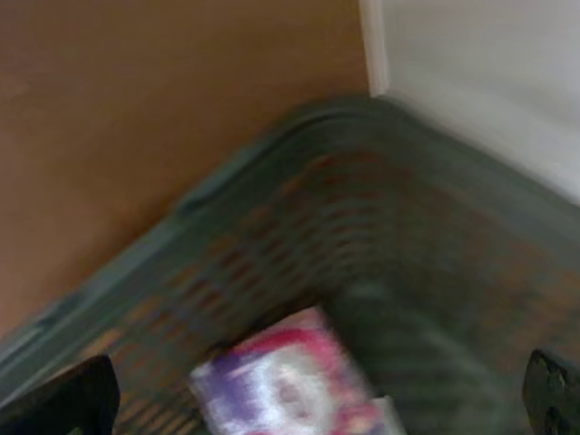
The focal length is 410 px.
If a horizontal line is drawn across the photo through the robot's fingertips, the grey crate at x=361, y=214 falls above it.
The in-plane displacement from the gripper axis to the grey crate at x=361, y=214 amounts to 36 mm to the right and 88 mm down.
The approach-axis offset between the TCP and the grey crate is 289 mm.
